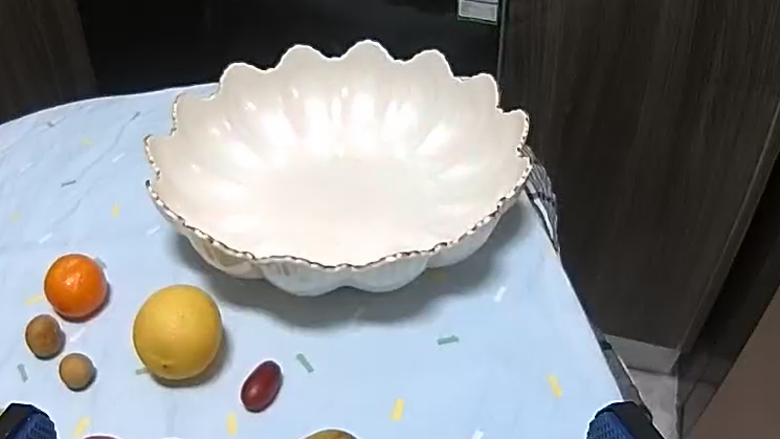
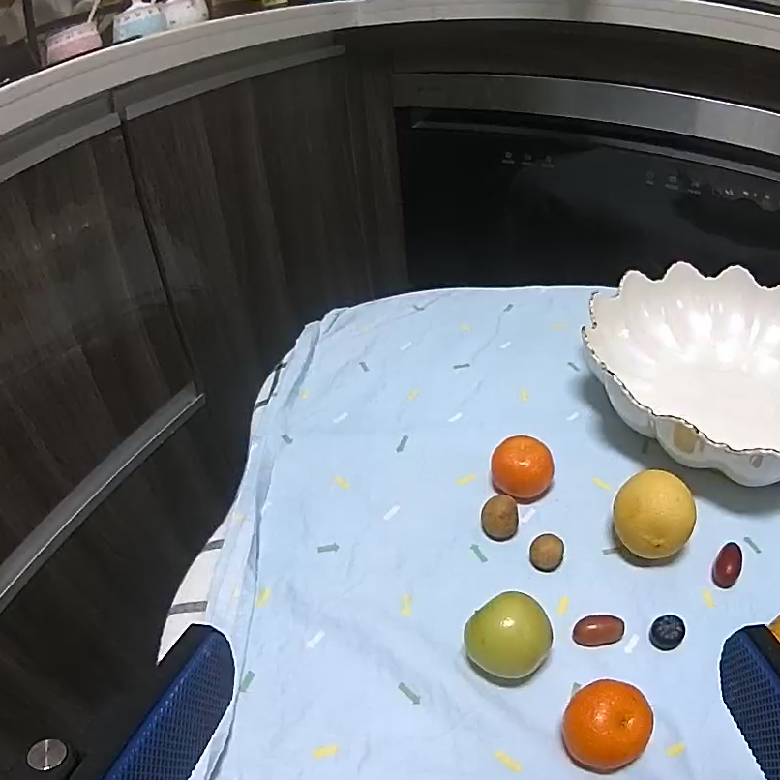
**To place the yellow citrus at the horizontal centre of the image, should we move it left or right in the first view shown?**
Right.

